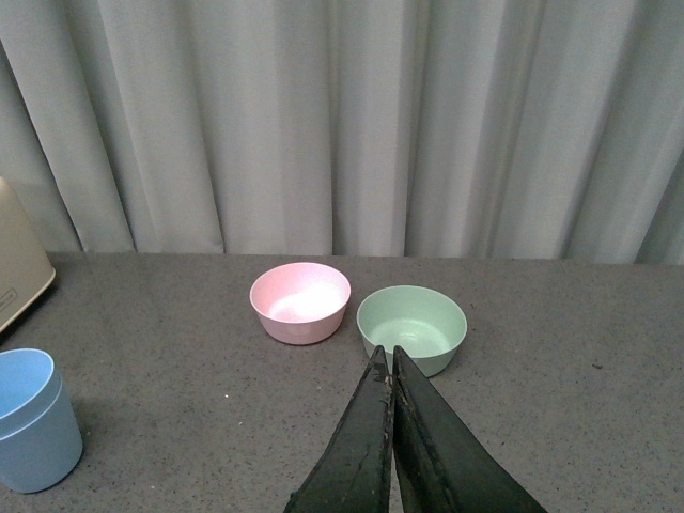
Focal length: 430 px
> Where along the depth axis is point (70, 184), counting from the camera (metres)? Tell me briefly.
Its depth is about 0.593 meters.
> Judging from the image, how far is point (70, 184) from point (618, 218) (metres)? Tell me briefly.
Straight line: 0.806 meters.
> Need to know the nearer one: point (618, 218) or point (222, 51). Tell me briefly.
Should be point (222, 51).
> Is point (182, 465) nearer to the point the photo was taken from than point (366, 244)?
Yes
> How far back from the lens is point (538, 171) (metres)? Tell me briefly.
That's 0.620 meters.
> More than 1.1 meters between the camera and point (442, 218)?
No
